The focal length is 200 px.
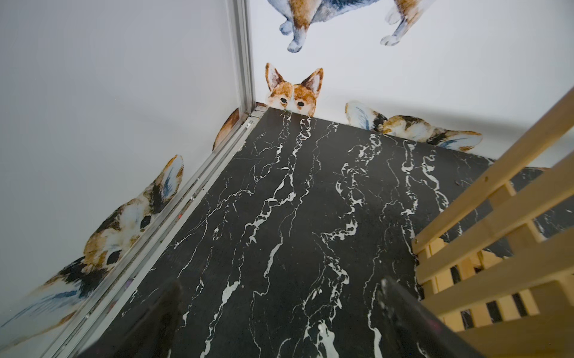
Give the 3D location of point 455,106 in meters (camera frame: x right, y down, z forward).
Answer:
(0.359, -0.131, 0.411)

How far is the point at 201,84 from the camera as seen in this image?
1.265 ft

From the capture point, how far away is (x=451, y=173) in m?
0.389

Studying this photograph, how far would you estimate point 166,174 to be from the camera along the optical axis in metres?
0.355

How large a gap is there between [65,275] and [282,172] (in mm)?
322

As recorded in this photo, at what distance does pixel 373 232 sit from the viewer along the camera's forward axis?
0.998 feet

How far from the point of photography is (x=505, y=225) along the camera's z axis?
16.2cm

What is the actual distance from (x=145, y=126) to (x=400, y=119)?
0.510 metres

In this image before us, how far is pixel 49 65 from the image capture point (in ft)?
0.607

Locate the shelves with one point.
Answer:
(497, 248)

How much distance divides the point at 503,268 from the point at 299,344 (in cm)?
19.5

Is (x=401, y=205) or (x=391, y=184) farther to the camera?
(x=391, y=184)

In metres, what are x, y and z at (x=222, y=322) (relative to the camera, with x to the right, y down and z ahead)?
(-0.066, 0.158, 0.227)

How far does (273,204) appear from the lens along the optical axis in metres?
0.333

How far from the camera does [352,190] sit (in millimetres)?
357

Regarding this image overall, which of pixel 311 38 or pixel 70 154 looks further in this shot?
pixel 311 38

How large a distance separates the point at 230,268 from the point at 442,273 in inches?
10.15
